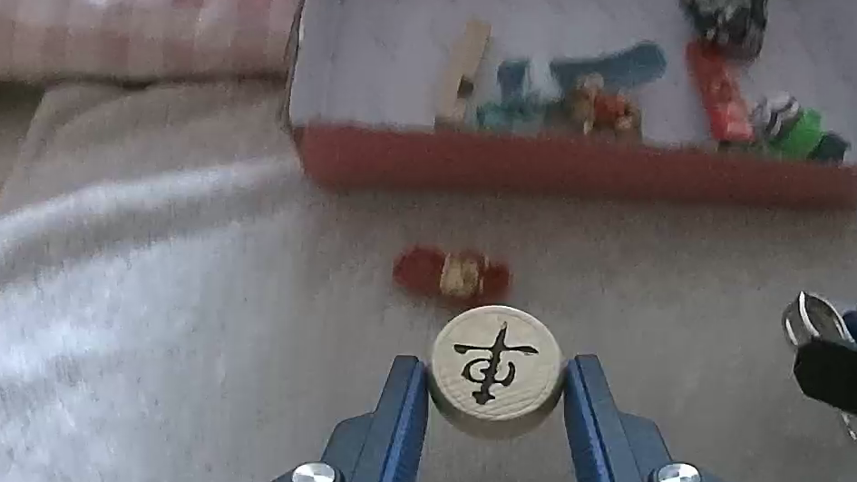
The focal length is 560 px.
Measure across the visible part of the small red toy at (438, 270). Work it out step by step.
True span ≈ 4.1 cm
Edges: (395, 260), (508, 287)
Apparent span = √((508 - 395)² + (287 - 260)²) = 116 px
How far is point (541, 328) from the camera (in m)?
0.127
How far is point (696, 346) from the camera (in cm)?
18.8
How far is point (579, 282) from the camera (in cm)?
20.0
